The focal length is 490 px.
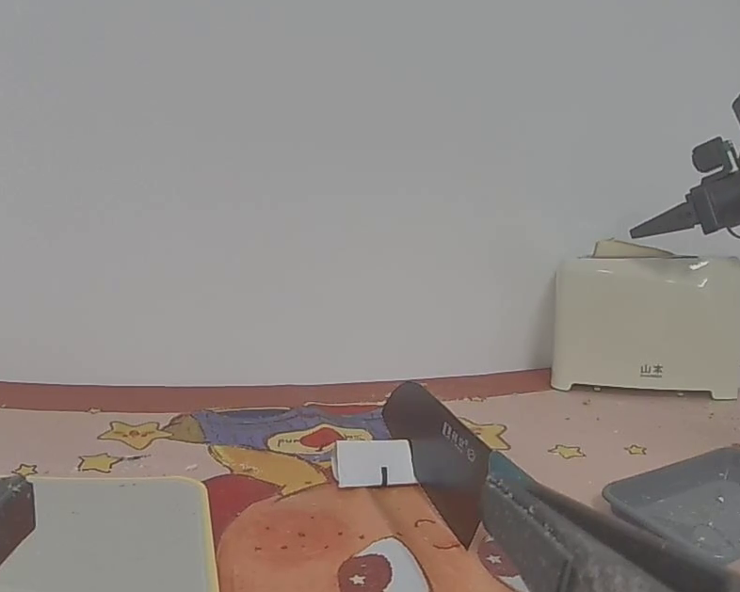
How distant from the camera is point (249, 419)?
0.481m

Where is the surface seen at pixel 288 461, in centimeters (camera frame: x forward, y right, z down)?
(39.0, -6.2, 13.6)

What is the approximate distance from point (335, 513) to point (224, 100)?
48.2 centimetres

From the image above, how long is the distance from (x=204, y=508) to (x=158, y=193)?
393 millimetres

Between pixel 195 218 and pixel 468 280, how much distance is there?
0.362m

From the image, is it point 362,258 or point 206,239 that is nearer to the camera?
point 206,239

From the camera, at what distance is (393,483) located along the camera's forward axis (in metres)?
0.352

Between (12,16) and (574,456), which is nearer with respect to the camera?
(574,456)

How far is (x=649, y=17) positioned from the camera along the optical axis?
0.720 m

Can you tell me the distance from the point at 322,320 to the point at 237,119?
10.75 inches

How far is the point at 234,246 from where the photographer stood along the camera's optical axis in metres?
0.577

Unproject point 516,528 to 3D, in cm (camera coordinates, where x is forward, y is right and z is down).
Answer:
(9.5, 3.0, 4.6)

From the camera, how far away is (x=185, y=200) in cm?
55.5

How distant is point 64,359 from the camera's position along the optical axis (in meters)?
0.527

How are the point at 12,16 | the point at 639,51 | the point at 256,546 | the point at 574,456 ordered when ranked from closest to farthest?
the point at 256,546 < the point at 574,456 < the point at 12,16 < the point at 639,51

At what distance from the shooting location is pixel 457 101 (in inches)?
25.28

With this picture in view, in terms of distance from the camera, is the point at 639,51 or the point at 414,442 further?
the point at 639,51

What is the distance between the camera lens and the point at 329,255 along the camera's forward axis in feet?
2.003

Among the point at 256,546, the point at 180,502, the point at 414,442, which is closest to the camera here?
the point at 256,546

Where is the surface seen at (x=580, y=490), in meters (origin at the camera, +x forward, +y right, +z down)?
(0.354, 0.159, 0.143)

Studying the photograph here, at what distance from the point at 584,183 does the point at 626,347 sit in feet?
0.858

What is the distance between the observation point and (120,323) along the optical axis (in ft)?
1.785

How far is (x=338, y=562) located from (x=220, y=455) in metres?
0.169
